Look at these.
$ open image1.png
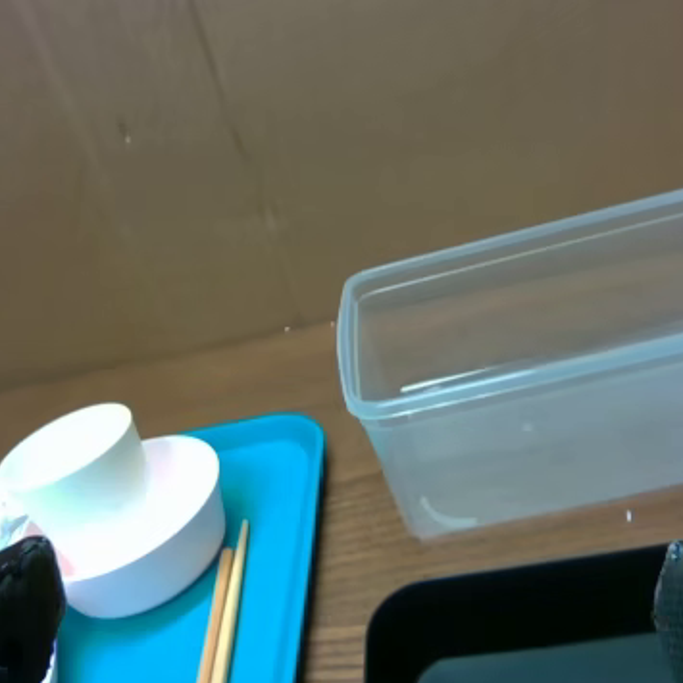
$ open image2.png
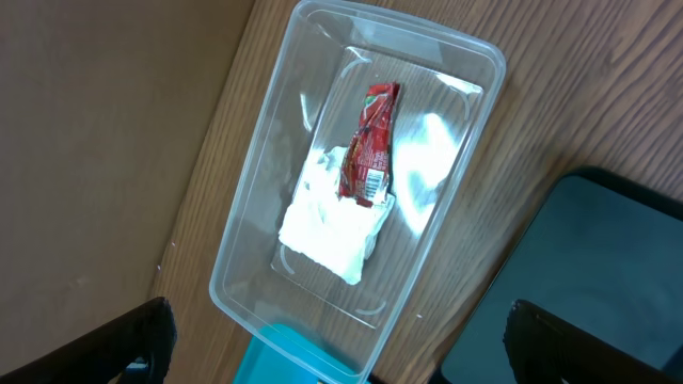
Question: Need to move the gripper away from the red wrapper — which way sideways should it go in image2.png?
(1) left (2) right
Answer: 1

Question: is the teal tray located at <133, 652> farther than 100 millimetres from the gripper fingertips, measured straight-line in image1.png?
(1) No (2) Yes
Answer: 2

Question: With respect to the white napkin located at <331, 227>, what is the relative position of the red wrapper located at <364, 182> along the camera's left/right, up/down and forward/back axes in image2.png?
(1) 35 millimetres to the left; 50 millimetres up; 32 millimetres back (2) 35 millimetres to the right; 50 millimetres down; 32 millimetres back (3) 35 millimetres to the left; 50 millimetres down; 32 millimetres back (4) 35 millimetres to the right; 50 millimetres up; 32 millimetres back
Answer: 4

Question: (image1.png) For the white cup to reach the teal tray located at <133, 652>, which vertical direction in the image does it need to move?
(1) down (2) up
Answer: 1

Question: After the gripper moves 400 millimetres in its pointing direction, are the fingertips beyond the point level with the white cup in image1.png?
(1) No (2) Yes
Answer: 2

